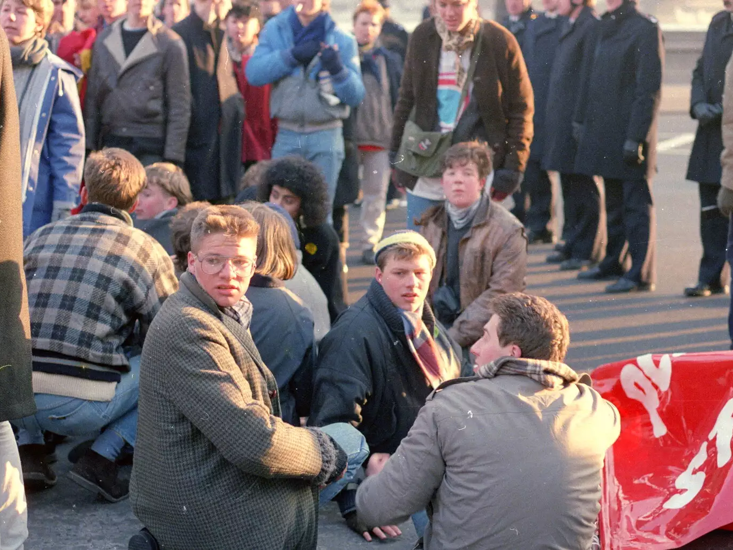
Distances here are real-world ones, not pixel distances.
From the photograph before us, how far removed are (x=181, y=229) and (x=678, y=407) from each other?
6.69 feet

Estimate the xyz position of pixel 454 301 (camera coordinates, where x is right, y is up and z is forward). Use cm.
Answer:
(43, -13, 516)

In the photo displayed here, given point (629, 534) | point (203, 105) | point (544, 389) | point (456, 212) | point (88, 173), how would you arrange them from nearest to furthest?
point (544, 389)
point (629, 534)
point (88, 173)
point (456, 212)
point (203, 105)

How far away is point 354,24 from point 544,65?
1.70 m

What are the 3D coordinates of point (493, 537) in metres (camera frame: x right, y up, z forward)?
(0.34, -0.70, 2.85)

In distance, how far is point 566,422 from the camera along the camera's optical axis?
290 cm

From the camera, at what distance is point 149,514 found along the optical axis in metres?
3.10

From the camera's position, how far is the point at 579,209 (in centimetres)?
845

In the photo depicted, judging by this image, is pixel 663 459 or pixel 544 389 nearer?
pixel 544 389

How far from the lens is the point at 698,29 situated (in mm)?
22623

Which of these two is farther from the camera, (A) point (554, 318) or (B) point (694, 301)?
(B) point (694, 301)

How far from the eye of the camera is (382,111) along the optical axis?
8787 millimetres

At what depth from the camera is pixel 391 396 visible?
4001 millimetres

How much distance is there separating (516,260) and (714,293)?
120 inches

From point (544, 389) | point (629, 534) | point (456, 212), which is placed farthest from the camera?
point (456, 212)

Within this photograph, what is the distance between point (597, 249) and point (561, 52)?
1.65 metres

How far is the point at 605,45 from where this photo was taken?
308 inches

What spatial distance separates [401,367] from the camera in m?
4.00

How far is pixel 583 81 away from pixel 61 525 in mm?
5689

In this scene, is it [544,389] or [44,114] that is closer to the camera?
[544,389]

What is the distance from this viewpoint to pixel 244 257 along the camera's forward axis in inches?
125

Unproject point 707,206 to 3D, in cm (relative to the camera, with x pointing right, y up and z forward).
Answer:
(235, 47, 738)

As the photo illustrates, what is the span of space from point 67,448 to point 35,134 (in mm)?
1502
